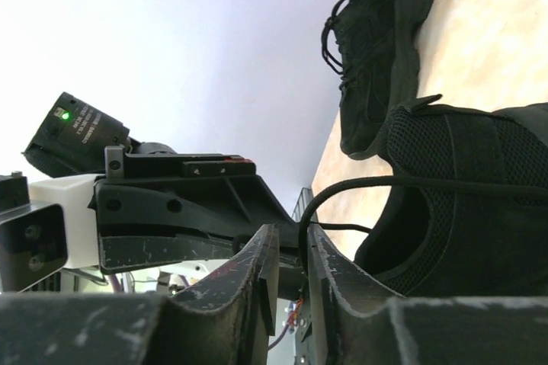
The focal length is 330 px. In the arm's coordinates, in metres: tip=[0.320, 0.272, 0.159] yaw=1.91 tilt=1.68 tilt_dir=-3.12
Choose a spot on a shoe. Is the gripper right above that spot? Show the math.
Shoe: at (361, 25)
Where the gripper would land: (546, 302)
Offset right in the picture ≈ 0.082 m, after correcting for the viewing angle (in raw pixels, the point is left of the landing spot)
Offset up in the picture ≈ 0.311 m
Picture right, in the arm's axes = (cos(yaw), sin(yaw)) = (cos(1.91), sin(1.91)) = (-0.333, 0.943)
Picture up, in the arm's axes = (-sin(yaw), cos(yaw)) = (-0.943, -0.333)
Move = offset right * picture right + offset up * picture up = 0.082 * (-0.333, 0.943) + 0.311 * (-0.943, -0.333) = (-0.321, -0.026) m
Target = tip + move = (0.320, 0.272) + (-0.321, -0.026) = (-0.001, 0.246) m
Length of the move = sqrt((-0.321)^2 + (-0.026)^2) = 0.322 m
Lined up (within 0.02 m)? 0.322 >= 0.02, so no
